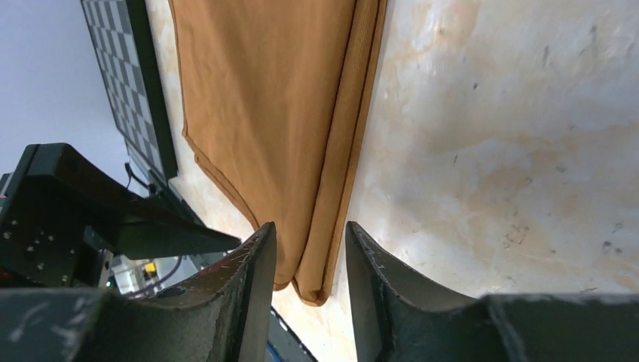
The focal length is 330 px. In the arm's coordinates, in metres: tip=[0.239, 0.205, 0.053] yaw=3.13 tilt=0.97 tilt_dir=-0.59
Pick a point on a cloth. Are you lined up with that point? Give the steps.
Cloth: at (278, 56)
Where the gripper would land if lowered vertically: (374, 202)
Offset right in the picture ≈ -0.076 m
Offset up in the picture ≈ 0.071 m
Picture right, in the arm's axes = (cos(yaw), sin(yaw)) = (cos(3.13), sin(3.13)) = (-1.000, 0.012)
Picture up, in the arm's axes = (-sin(yaw), cos(yaw)) = (-0.012, -1.000)
Move = offset right × picture right + offset up × picture up = -0.076 × (-1.000, 0.012) + 0.071 × (-0.012, -1.000) = (0.075, -0.072) m
Target = tip + move = (0.239, 0.205) + (0.075, -0.072) = (0.314, 0.133) m
Distance to move = √(0.075² + (-0.072)²) = 0.104 m
Lined up (within 0.02 m)? 0.104 ≥ 0.02, so no
